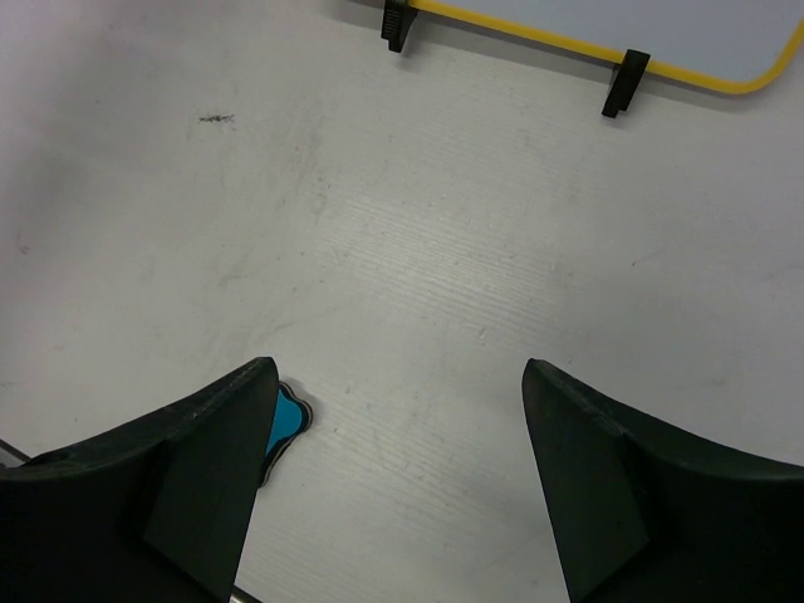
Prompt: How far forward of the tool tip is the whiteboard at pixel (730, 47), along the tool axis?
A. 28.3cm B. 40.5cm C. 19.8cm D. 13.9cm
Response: C

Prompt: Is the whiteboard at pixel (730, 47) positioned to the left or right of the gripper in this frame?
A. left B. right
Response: B

